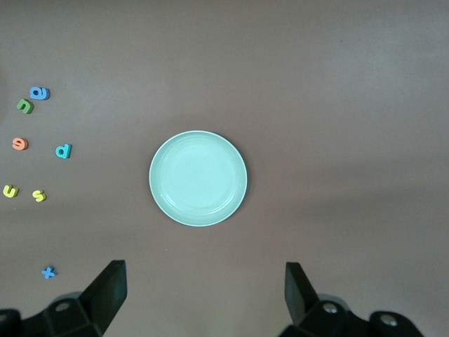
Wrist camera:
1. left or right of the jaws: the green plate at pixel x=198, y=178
left
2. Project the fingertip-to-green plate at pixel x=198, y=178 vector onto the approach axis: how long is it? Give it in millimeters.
approximately 408 mm
